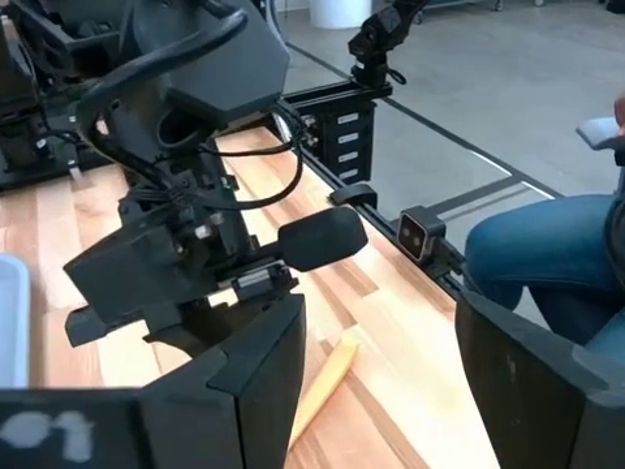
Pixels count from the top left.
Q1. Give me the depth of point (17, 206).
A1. Approximately 60 cm.

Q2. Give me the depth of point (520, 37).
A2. Approximately 425 cm.

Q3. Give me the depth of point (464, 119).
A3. Approximately 275 cm.

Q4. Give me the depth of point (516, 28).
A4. Approximately 454 cm.

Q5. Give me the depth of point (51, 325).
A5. Approximately 43 cm.

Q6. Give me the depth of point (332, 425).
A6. Approximately 33 cm.

